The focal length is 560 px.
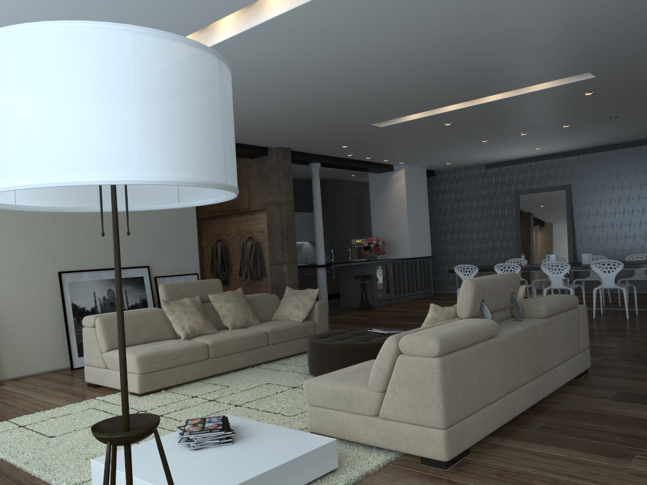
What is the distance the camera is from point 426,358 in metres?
2.97

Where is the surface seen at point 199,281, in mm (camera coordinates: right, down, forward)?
(-1386, 443, 6287)

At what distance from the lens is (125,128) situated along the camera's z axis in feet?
4.17

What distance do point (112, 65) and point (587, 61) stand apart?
5805 millimetres

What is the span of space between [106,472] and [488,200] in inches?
491

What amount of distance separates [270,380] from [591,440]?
112 inches

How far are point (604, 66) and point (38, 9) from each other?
18.0ft

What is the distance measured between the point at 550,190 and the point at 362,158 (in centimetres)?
424

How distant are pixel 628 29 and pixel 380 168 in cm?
731

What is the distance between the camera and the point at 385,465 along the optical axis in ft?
10.00

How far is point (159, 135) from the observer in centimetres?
131

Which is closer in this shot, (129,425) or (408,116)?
(129,425)

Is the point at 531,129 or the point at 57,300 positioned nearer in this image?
the point at 57,300

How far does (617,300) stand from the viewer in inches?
394

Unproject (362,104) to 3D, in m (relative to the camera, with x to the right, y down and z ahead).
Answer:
(0.50, -1.73, 7.03)

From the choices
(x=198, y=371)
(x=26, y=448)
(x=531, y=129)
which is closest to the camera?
(x=26, y=448)

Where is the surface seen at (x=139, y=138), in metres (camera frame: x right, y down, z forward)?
(-0.42, -0.24, 1.29)

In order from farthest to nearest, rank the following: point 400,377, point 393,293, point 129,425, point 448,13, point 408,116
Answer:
point 393,293 → point 408,116 → point 448,13 → point 400,377 → point 129,425

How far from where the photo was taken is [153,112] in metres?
1.31

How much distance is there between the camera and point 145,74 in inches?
51.1

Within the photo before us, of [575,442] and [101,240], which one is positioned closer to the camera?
[575,442]

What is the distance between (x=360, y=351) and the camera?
16.1 feet

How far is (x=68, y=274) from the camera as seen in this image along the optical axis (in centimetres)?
661
